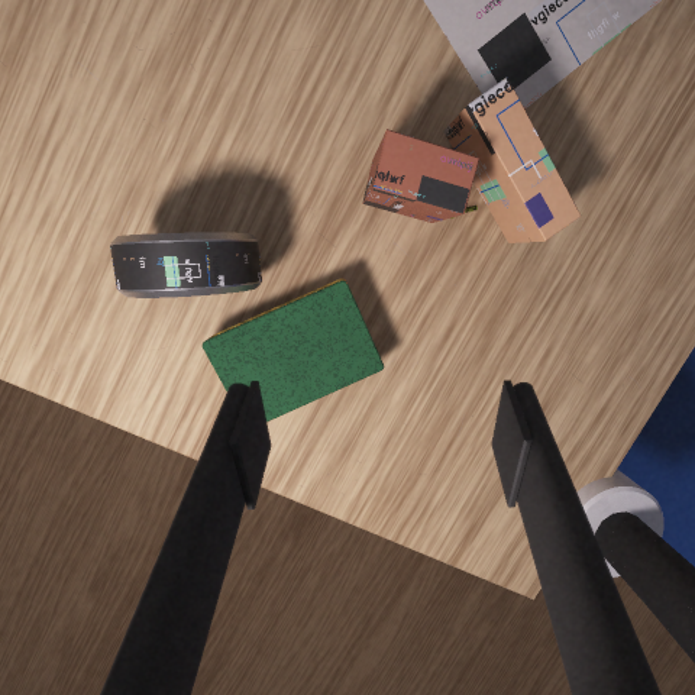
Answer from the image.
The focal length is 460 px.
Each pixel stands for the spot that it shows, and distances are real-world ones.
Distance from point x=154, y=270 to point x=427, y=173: 16.0 cm
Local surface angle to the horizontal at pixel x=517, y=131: 0 deg
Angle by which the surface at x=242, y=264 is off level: 58 deg
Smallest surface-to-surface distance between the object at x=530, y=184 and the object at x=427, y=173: 1.9 cm
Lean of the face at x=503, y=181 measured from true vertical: 1 deg
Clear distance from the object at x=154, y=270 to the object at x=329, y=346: 1.9 cm
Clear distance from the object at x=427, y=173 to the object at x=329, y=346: 5.6 cm
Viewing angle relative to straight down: 12 deg
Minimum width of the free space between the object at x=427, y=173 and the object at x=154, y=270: 7.5 cm
